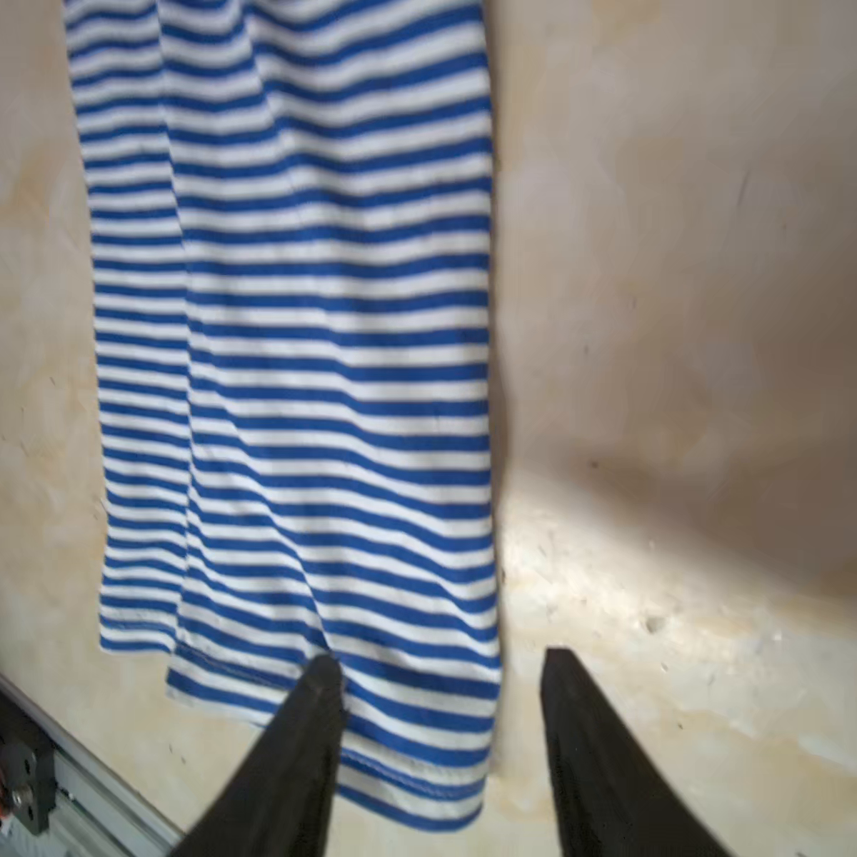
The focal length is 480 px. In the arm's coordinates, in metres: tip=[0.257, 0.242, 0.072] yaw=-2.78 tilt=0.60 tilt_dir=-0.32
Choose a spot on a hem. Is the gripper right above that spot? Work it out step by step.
Hem: pixel (394, 779)
Where the gripper would land: (522, 577)
Gap right in the picture ≈ -0.041 m
Gap up in the picture ≈ -0.071 m
Picture right, in the arm's axes = (cos(yaw), sin(yaw)) = (cos(-2.78), sin(-2.78)) = (-0.935, -0.354)
Picture up, in the arm's axes = (-sin(yaw), cos(yaw)) = (0.354, -0.935)
Move = gap right × picture right + gap up × picture up = -0.041 × (-0.935, -0.354) + (-0.071) × (0.354, -0.935) = (0.013, 0.081) m
Goal = tip + move = (0.257, 0.242) + (0.013, 0.081) = (0.270, 0.323) m
Length of the move = √(0.013² + 0.081²) = 0.082 m
Lined up (within 0.02 m)? 0.082 ≥ 0.02, so no
